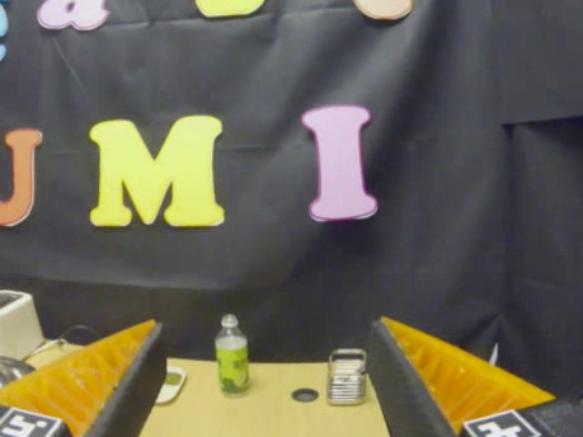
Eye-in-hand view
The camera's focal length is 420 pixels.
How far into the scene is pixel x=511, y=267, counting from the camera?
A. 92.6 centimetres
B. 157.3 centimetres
A.
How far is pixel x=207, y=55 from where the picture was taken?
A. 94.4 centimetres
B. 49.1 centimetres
A.
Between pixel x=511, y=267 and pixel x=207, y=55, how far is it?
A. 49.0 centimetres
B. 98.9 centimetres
B.
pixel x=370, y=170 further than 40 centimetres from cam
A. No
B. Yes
B.
